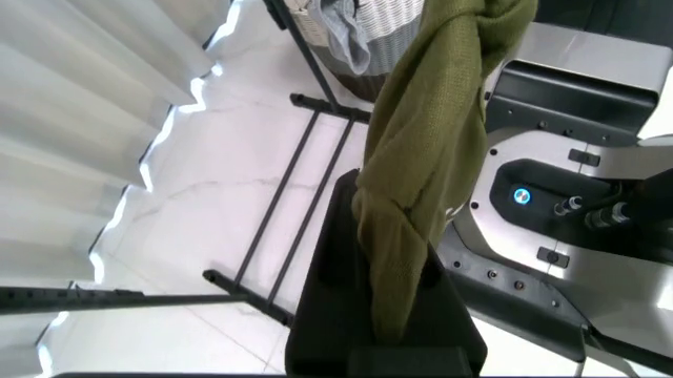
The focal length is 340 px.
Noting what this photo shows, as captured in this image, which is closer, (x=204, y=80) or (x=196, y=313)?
(x=196, y=313)

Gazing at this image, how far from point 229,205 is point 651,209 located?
3.957 ft

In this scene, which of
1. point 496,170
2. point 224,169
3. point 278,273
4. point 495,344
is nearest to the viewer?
point 495,344

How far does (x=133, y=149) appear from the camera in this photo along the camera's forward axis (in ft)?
4.618

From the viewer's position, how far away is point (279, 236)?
1185mm

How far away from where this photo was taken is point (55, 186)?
3.896 ft

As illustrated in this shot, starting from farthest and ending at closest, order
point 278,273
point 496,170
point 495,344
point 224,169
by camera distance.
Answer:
1. point 224,169
2. point 278,273
3. point 496,170
4. point 495,344

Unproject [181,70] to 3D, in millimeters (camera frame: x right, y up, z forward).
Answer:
(-636, 499, 1401)

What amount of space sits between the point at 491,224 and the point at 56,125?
4.482ft

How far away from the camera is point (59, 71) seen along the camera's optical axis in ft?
3.507

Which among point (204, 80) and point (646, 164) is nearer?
point (646, 164)

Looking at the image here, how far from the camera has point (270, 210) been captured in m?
1.219

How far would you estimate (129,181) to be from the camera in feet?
4.432

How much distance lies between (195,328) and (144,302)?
54.0cm

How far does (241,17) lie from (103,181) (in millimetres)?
931

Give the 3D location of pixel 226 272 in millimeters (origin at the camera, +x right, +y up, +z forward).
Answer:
(-384, -286, 1206)

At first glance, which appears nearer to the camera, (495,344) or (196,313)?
(495,344)

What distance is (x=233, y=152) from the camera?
1.350 metres

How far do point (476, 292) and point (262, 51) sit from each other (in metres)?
1.411

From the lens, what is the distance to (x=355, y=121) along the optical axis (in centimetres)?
122.5

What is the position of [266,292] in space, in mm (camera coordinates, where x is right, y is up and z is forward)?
(-230, -336, 1139)

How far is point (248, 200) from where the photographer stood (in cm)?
126.9

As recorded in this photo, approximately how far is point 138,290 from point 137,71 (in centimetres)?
81.7
